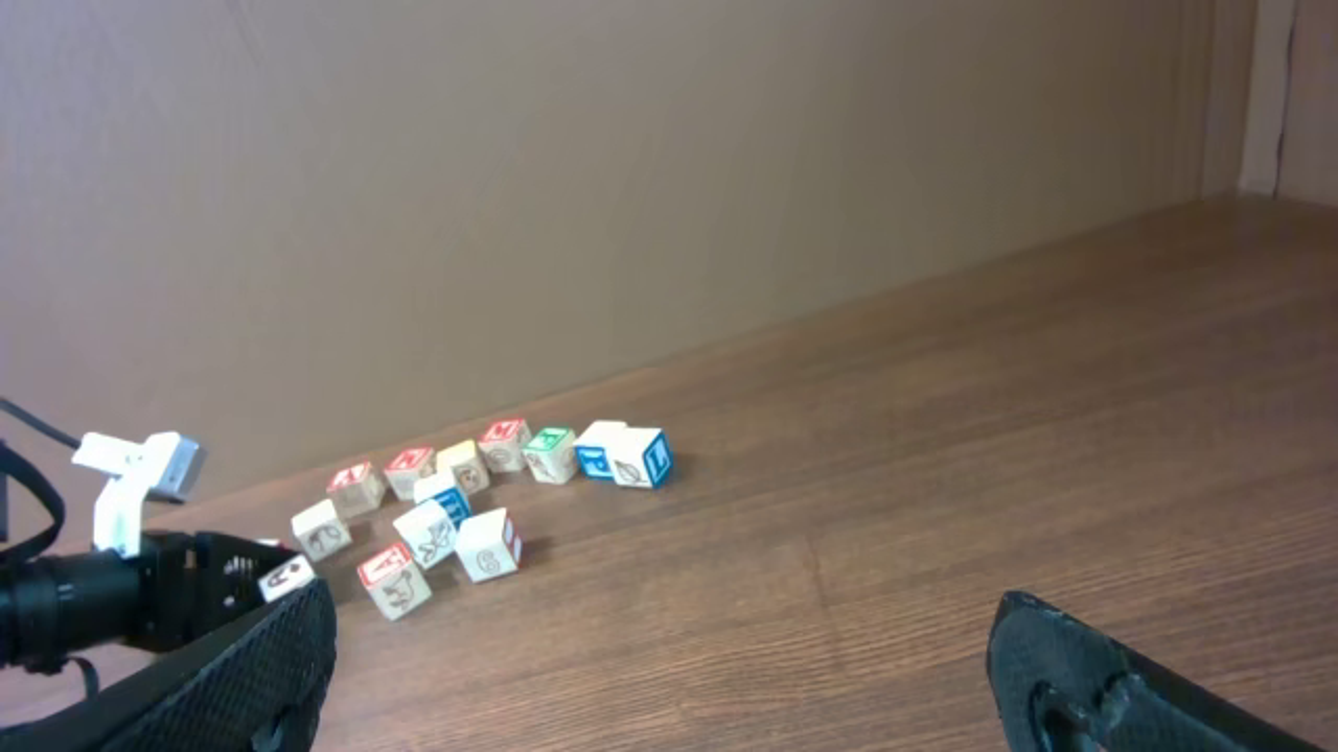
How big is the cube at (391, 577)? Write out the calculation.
Actual size ~ 4.0 cm
Opposite edges: (377, 554), (411, 609)
Size in the image = sqrt((411 - 377)**2 + (609 - 554)**2) = 65 px
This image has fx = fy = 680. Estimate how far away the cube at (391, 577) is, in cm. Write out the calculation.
Depth = focal length * actual size / size in the image = 680 * 4.0 / 65 = 41.8 cm
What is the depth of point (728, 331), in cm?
63.0
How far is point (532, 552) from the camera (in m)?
0.43
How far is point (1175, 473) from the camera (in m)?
0.33
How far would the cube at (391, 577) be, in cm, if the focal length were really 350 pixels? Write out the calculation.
Depth = focal length * actual size / size in the image = 350 * 4.0 / 65 = 21.5 cm
